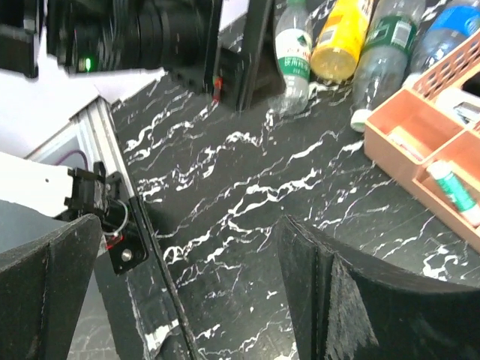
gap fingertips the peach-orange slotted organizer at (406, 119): 16 in.
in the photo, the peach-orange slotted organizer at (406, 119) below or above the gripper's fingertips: Above.
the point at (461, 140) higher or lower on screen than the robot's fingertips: Higher.
